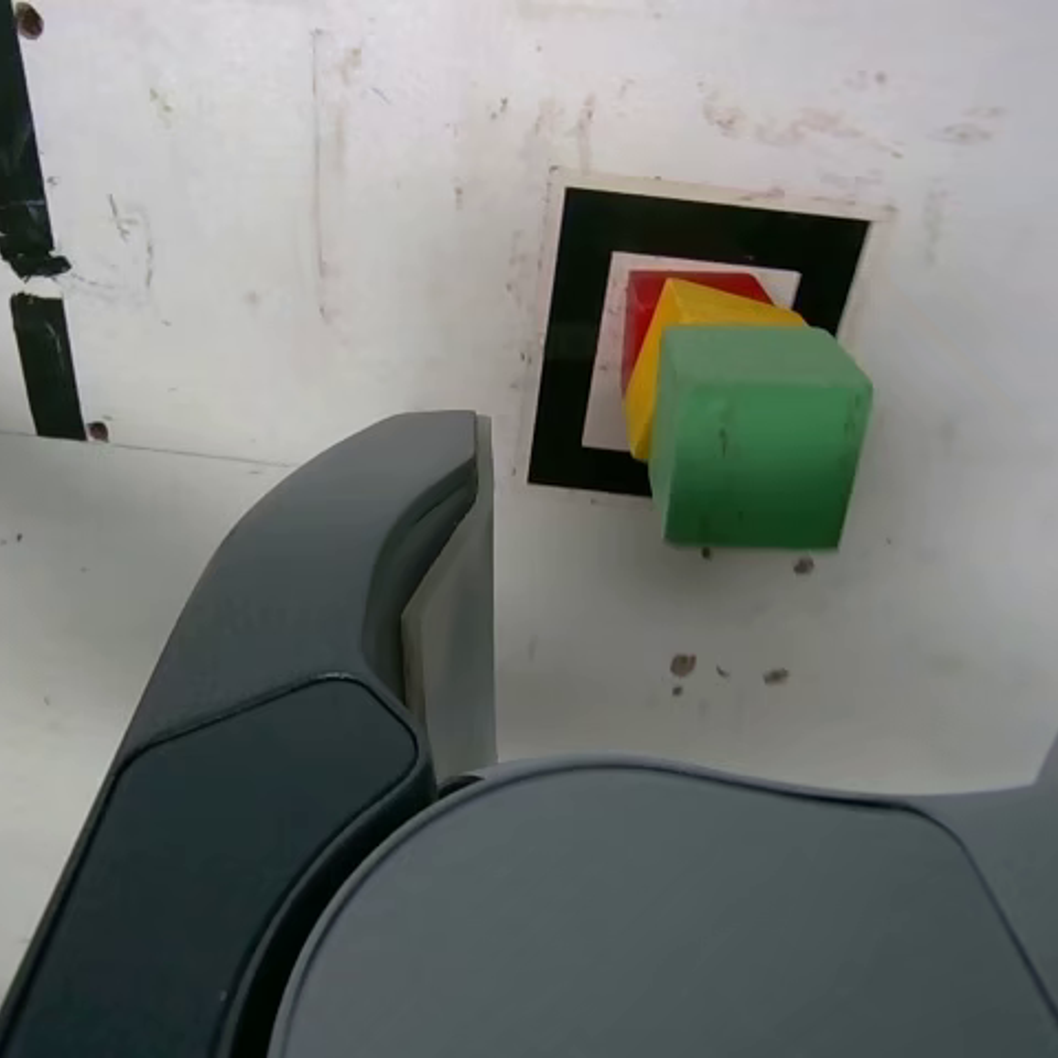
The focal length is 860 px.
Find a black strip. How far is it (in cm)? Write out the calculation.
Location: (38, 318)
Edges: (34, 295), (59, 436)
Apparent size = √((59 − 34)² + (436 − 295)²) = 143 px
Physical size ≈ 5.4 cm
Distance = focal length × physical size / apparent size = 860 × 5.4 / 143 = 32.5 cm
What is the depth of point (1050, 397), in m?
0.286
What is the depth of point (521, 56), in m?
0.251
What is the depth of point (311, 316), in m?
0.298
